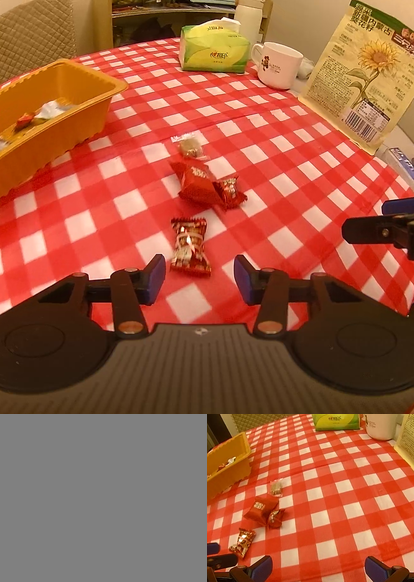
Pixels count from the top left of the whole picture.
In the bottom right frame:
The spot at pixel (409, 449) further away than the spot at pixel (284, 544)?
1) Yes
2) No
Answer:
1
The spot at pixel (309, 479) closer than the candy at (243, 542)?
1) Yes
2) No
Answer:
2
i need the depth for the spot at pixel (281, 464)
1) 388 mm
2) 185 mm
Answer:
1
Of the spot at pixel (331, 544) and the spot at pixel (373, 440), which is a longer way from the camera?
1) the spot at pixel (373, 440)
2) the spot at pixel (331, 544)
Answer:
1
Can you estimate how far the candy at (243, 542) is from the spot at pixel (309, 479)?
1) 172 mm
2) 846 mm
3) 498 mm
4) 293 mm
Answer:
1
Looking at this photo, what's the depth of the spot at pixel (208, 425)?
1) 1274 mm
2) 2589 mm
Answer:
2
